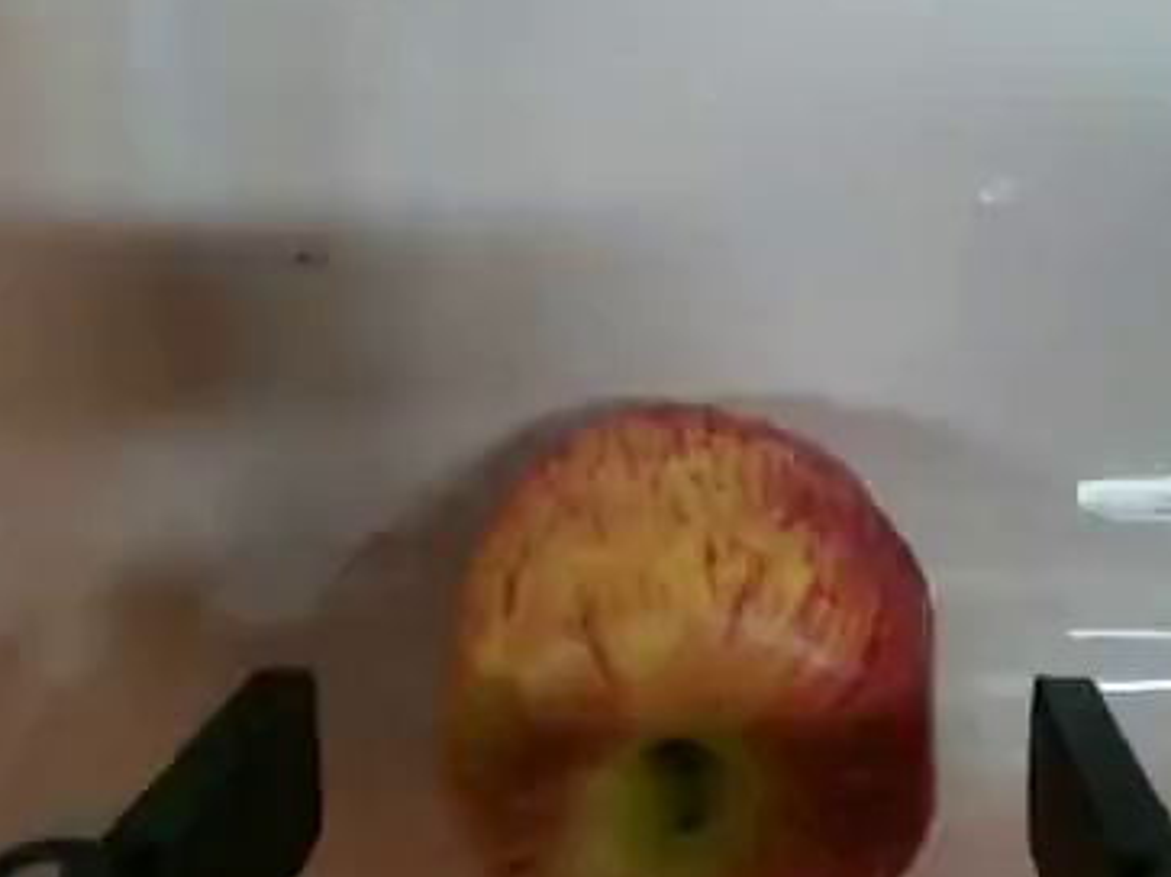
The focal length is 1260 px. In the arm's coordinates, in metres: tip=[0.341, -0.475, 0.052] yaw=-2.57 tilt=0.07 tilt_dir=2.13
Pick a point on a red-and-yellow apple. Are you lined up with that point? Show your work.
Red-and-yellow apple: at (688, 688)
Spot straight below the gripper: (681, 697)
Gap right in the image ~ 0.003 m
Gap up in the image ~ 0.008 m
Image right, in the arm's axes = (cos(yaw), sin(yaw)) = (cos(-2.57), sin(-2.57)) = (-0.841, -0.541)
Image up, in the arm's axes = (-sin(yaw), cos(yaw)) = (0.541, -0.841)
Move = gap right * image right + gap up * image up = 0.003 * (-0.841, -0.541) + 0.008 * (0.541, -0.841) = (0.002, -0.008) m
Target = tip + move = (0.341, -0.475) + (0.002, -0.008) = (0.343, -0.483) m
Distance to move = sqrt(0.002**2 + (-0.008)**2) = 0.008 m
Lined up (within 0.02 m)? 0.008 < 0.02, so yes
